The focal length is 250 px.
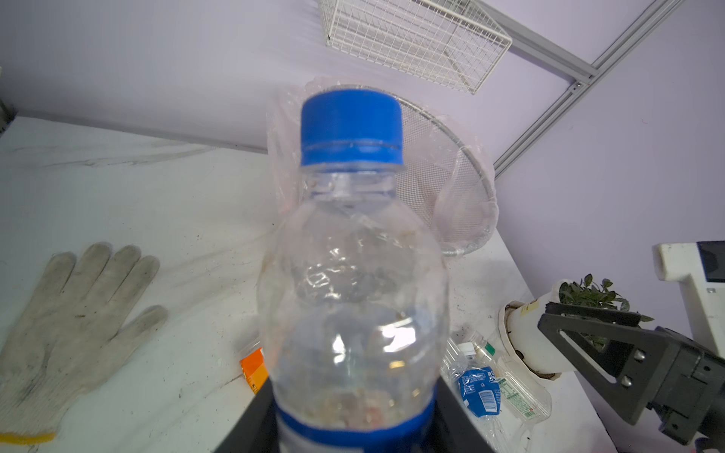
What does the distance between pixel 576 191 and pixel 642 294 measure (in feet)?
0.844

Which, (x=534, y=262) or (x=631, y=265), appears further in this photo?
(x=534, y=262)

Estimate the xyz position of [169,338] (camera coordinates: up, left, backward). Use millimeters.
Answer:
(-152, 261, -356)

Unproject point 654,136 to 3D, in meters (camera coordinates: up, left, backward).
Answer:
(0.175, -0.648, -0.550)

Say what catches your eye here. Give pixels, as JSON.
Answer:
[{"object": "bottle", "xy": [353, 275]}]

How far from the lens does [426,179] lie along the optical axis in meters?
0.429

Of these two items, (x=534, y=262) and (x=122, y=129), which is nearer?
(x=122, y=129)

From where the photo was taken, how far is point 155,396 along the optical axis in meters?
0.319

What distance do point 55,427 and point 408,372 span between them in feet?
1.436

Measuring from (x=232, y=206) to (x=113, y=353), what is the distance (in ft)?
0.874

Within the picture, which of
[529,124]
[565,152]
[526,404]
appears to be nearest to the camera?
[526,404]

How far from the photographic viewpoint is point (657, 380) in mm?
179

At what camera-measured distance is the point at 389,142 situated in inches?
2.63

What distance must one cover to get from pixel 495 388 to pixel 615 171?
0.565 meters

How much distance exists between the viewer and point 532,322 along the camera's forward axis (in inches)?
21.15

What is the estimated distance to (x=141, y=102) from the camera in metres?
0.499

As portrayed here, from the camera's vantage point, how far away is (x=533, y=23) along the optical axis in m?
0.521

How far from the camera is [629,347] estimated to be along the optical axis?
0.199m
